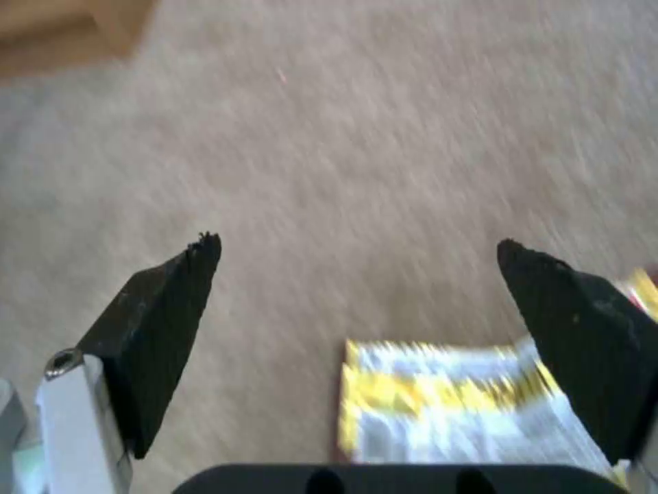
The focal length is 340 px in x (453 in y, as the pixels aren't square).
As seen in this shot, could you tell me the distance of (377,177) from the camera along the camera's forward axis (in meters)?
0.301

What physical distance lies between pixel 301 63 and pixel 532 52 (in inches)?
9.45

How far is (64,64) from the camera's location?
53.0 cm

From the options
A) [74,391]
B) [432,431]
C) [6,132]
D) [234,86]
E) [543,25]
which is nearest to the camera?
[74,391]

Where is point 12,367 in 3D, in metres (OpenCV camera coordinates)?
(-0.298, 0.085, 0.313)

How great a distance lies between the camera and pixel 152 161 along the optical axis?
38.4cm

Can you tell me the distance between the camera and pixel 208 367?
0.874ft

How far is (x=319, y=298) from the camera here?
0.268 metres

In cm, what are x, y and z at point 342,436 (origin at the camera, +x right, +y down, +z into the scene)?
(0.8, 9.1, 21.4)

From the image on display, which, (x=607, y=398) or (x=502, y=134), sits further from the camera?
(x=502, y=134)

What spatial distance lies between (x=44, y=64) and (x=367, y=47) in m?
0.534

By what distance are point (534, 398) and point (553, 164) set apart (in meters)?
0.152

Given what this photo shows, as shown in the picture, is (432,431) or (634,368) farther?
(432,431)

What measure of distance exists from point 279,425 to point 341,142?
0.656 feet

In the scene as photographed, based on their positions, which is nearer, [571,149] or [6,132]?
[571,149]

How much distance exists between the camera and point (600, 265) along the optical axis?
0.227 meters

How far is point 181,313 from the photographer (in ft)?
0.316

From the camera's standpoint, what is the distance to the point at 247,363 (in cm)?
26.0

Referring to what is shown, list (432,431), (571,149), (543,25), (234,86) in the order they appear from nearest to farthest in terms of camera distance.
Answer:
(432,431) < (571,149) < (543,25) < (234,86)

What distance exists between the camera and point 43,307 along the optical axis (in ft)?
1.098

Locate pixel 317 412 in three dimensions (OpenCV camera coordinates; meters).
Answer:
(-0.008, 0.086, 0.233)

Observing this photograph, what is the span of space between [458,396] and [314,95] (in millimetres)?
267

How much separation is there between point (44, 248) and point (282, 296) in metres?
0.296
